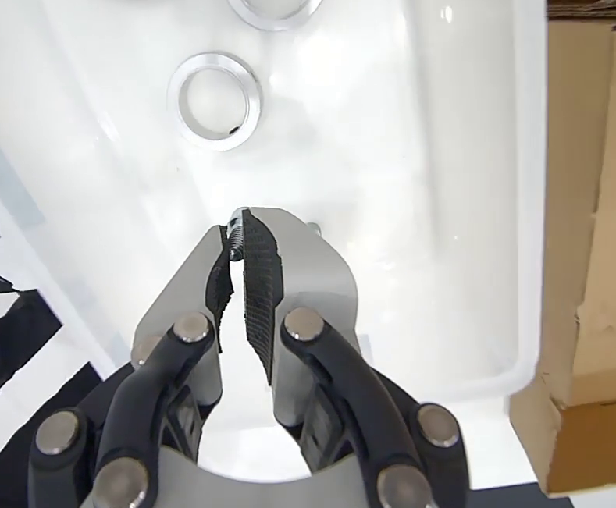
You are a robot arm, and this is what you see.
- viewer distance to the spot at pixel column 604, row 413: 12.6 inches
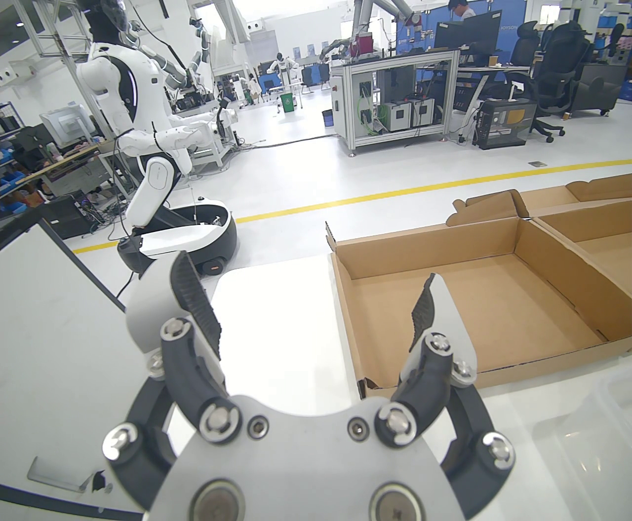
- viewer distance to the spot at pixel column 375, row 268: 16.1 inches
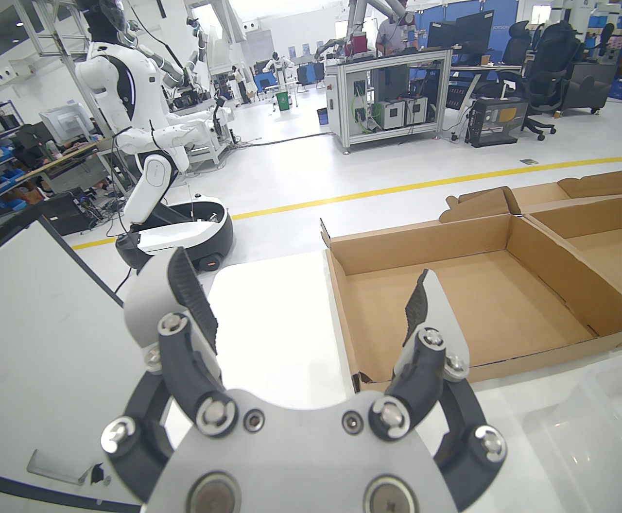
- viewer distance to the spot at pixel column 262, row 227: 77.2 inches
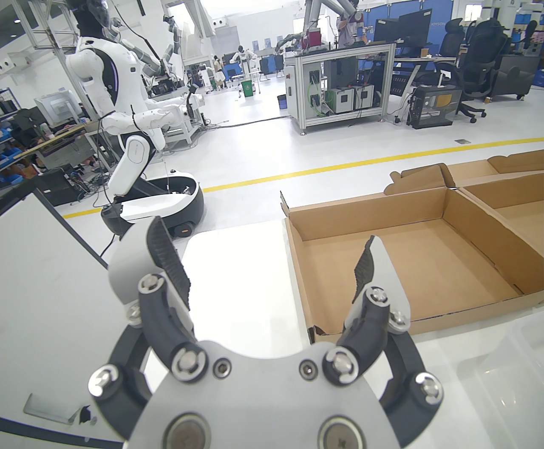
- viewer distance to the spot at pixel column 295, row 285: 14.1 inches
